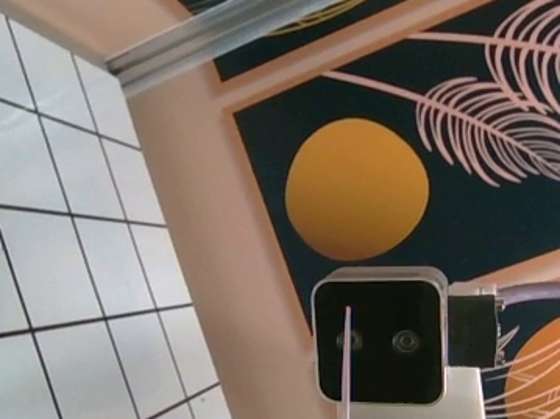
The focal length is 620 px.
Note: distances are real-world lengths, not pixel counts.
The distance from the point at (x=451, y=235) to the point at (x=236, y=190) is 28.1 cm.
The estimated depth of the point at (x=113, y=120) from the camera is 74.4 cm.
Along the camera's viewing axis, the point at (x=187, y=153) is 83.7 cm out.
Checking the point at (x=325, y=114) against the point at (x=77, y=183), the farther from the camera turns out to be the point at (x=325, y=114).
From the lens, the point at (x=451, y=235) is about 73.8 cm away.
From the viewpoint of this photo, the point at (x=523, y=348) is 69.6 cm away.
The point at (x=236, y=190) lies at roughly 81.6 cm from the camera.
